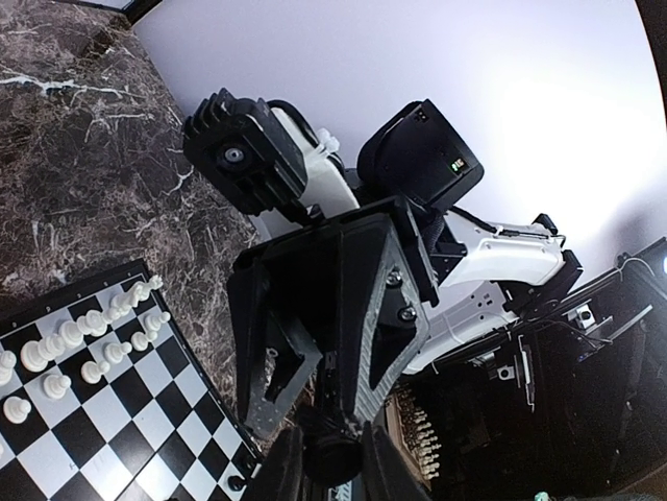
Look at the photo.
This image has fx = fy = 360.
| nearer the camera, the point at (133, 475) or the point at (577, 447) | point at (133, 475) |
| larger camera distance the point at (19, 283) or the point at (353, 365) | point at (19, 283) |
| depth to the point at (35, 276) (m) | 0.208 |
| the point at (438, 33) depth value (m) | 0.533 |
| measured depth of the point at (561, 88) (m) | 0.546 |
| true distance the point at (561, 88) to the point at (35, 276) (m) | 0.833 |
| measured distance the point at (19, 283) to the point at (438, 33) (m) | 0.679 |
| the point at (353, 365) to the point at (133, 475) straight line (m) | 0.203 |
